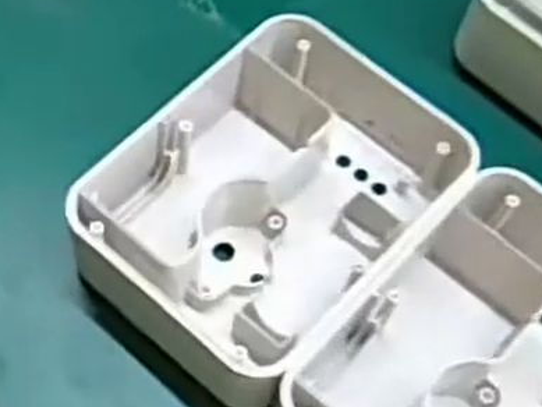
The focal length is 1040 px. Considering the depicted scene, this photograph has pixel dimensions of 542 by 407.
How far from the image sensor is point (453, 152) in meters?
0.393

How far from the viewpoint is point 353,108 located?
0.422m

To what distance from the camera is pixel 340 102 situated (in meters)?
0.424

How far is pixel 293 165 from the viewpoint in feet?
1.336

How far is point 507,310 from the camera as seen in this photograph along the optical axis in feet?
1.245

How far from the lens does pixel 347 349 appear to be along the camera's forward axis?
1.224 ft

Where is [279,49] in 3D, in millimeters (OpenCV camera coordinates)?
(3, -60, 414)

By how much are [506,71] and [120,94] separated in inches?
6.12

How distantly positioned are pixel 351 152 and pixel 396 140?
1.8 centimetres

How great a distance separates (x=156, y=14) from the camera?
1.471 ft

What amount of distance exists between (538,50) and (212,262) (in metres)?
0.148

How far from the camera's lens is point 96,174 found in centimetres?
36.2

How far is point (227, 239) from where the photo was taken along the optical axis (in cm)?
39.5

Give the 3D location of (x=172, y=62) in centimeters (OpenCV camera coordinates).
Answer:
(-4.2, -5.9, 43.8)

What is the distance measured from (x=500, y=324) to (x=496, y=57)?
10.9 centimetres

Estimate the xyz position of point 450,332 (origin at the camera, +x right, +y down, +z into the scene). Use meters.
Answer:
(0.066, 0.048, 0.392)

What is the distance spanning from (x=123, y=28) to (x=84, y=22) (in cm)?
1.7
